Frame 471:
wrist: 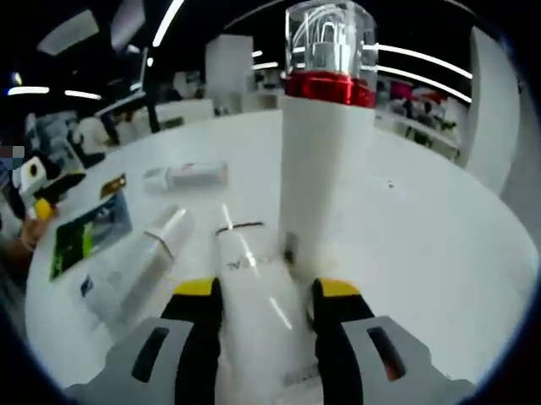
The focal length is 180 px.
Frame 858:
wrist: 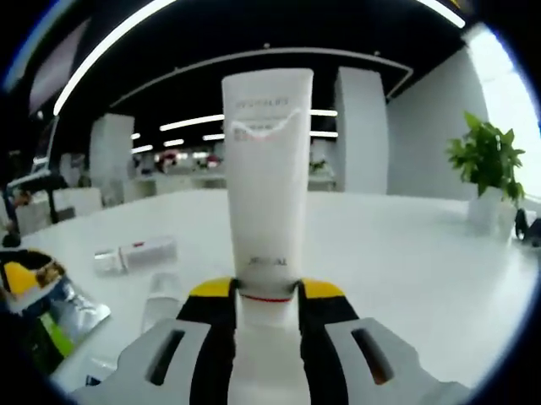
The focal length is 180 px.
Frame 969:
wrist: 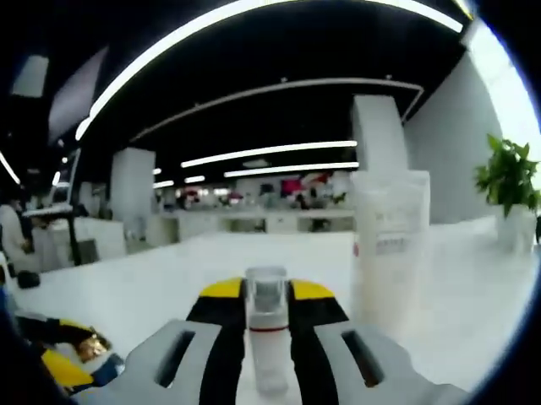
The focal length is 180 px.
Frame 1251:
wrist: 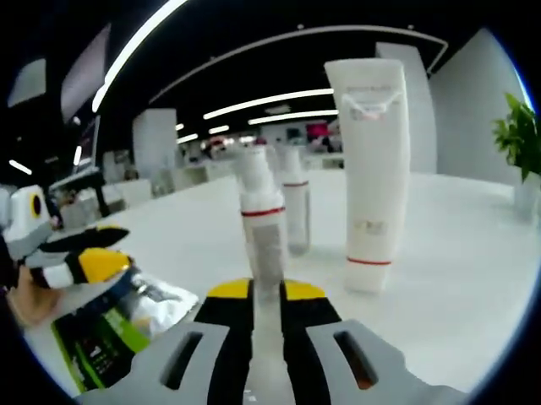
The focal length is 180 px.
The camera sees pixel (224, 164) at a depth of 272.8 cm.
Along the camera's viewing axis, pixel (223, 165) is 272.9 cm out.
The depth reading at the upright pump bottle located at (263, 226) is 11.1 cm.
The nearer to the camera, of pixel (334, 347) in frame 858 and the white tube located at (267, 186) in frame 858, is pixel (334, 347) in frame 858.
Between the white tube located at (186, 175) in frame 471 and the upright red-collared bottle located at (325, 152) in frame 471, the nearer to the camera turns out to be the upright red-collared bottle.
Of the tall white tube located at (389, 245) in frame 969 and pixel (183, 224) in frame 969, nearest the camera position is the tall white tube located at (389, 245) in frame 969.
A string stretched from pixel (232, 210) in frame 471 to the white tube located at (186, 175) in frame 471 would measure 8.5 cm.
